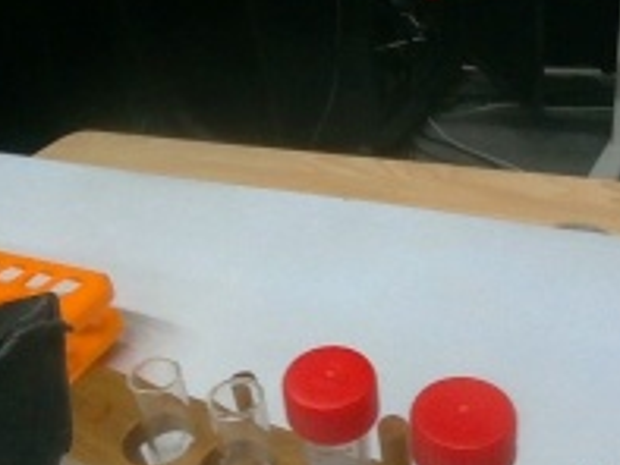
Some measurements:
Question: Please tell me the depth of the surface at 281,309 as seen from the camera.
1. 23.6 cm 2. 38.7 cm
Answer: 2

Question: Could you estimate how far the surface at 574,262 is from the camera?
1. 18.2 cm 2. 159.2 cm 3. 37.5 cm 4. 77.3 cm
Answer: 3

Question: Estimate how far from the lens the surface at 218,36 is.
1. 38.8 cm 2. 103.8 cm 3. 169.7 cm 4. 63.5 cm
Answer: 3

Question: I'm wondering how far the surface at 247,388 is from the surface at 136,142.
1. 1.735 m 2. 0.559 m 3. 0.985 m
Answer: 2

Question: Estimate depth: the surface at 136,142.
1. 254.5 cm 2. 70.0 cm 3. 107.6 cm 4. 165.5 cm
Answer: 2

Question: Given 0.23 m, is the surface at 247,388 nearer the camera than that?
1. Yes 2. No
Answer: 1

